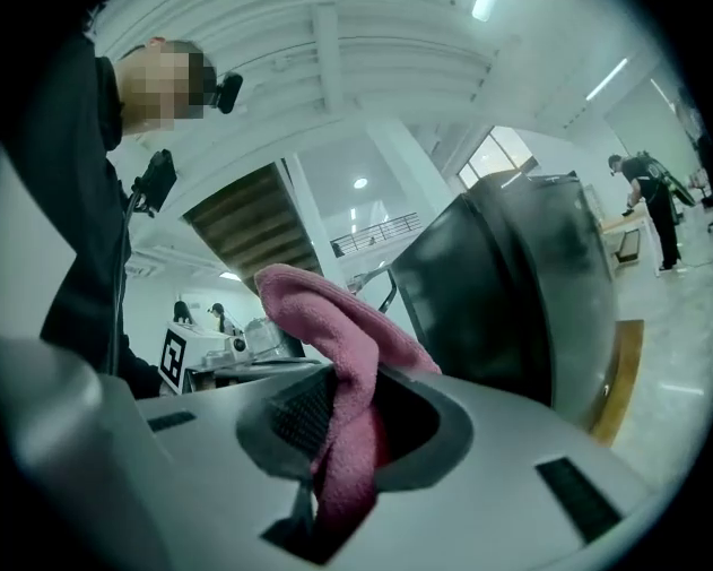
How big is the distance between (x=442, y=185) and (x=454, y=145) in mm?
6864

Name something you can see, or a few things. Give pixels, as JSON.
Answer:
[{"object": "cloth", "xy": [333, 329]}, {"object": "fridge", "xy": [503, 301]}]

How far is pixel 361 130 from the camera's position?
1377 mm

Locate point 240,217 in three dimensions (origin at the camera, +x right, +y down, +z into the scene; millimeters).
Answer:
(-1502, -872, 1852)

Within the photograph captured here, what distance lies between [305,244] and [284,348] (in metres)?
1.525

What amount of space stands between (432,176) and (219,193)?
2190 millimetres

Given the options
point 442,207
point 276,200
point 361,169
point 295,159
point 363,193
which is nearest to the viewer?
point 442,207

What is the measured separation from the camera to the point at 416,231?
7.384 meters

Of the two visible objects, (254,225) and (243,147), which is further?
(254,225)

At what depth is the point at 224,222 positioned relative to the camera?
179.5 cm

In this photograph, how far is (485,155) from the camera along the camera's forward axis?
465.7 cm

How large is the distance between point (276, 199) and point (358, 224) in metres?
5.876

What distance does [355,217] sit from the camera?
23.923ft

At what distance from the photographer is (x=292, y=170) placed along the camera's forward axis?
136.5 centimetres

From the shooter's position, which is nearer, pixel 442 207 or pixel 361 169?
pixel 442 207

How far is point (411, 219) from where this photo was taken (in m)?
7.437

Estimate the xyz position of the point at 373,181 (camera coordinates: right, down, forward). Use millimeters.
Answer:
(664, -3995, 5916)

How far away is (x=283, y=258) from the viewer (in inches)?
97.63
